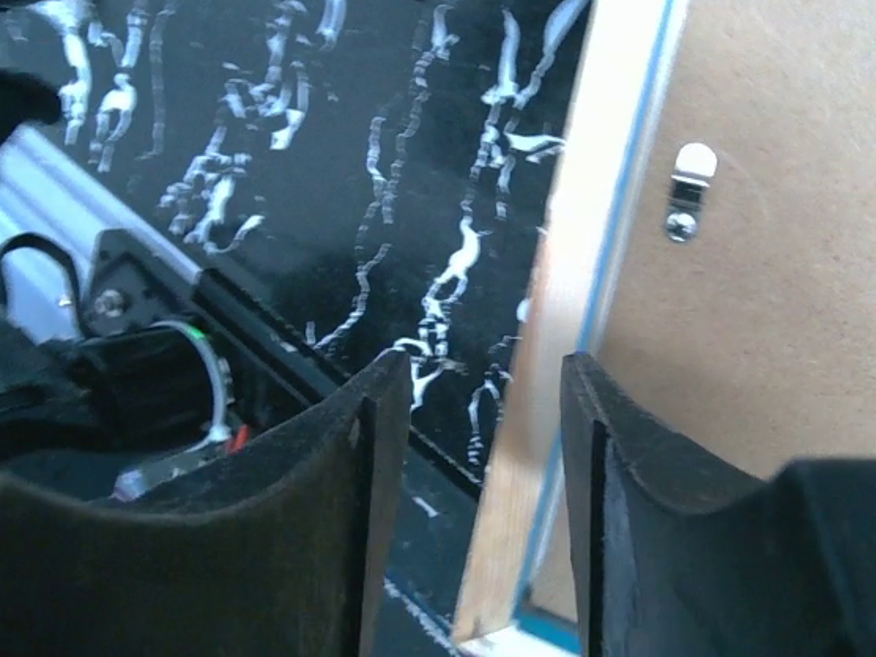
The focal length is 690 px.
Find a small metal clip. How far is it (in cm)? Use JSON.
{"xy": [695, 161], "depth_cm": 20.3}
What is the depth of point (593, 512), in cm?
9.9
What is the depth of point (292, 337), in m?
0.312
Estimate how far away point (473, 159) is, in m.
0.253
